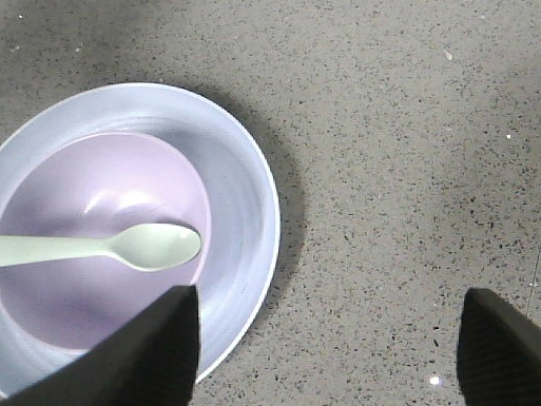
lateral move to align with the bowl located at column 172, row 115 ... left: 4.6 inches
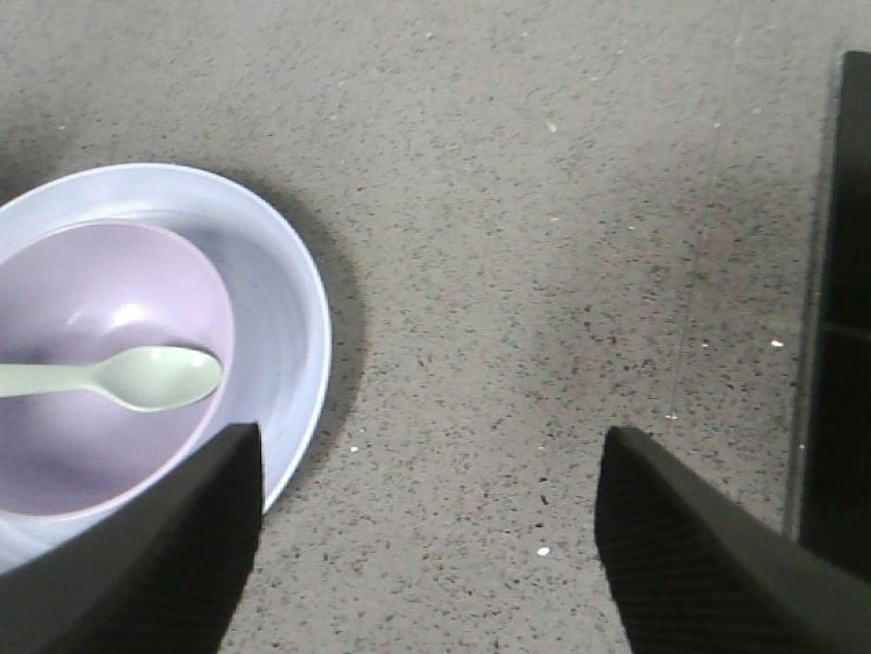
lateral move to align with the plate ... left: 3.0 inches
